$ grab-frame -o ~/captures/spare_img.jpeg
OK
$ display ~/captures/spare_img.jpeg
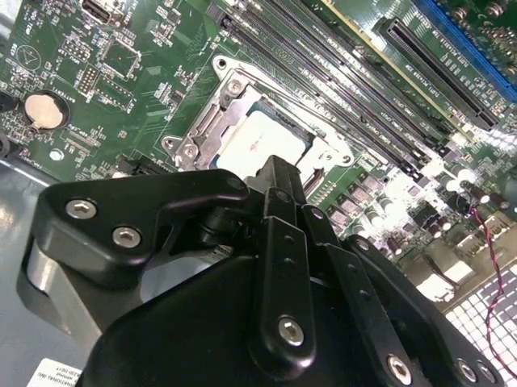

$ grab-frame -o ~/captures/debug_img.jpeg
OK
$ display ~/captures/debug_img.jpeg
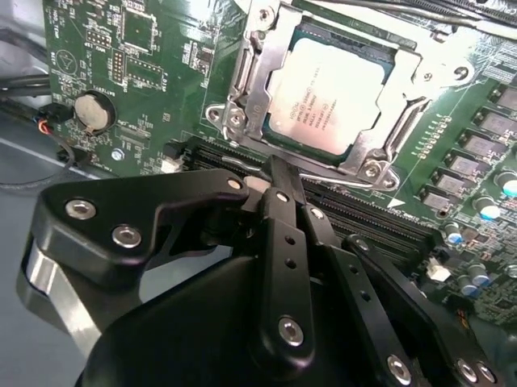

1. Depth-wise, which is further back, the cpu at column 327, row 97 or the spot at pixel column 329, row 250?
cpu at column 327, row 97
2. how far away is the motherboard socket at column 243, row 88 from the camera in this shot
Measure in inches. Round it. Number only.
6
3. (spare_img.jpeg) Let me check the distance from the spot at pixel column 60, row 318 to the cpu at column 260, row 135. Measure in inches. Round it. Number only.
5
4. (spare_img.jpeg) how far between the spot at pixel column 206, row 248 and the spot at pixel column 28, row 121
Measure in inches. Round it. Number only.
6
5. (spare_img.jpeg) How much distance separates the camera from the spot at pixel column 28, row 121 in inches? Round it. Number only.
7
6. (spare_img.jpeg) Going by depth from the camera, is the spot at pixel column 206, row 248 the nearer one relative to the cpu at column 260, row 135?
yes
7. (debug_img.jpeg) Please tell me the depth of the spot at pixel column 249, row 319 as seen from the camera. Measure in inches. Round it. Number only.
3
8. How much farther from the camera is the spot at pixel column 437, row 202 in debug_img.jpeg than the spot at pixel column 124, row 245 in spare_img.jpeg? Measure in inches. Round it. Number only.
3
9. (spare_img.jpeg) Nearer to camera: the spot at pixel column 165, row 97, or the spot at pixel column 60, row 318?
spot at pixel column 60, row 318
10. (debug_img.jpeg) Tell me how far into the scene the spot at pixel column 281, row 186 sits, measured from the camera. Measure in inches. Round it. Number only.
5
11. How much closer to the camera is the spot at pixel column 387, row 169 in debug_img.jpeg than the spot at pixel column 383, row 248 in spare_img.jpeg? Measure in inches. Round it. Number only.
3
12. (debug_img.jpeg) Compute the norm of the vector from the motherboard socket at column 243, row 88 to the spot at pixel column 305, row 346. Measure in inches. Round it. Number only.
5
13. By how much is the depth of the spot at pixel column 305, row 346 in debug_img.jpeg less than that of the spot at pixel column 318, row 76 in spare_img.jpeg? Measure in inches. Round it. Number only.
5
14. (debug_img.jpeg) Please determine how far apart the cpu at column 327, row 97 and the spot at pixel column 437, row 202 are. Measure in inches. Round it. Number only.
3
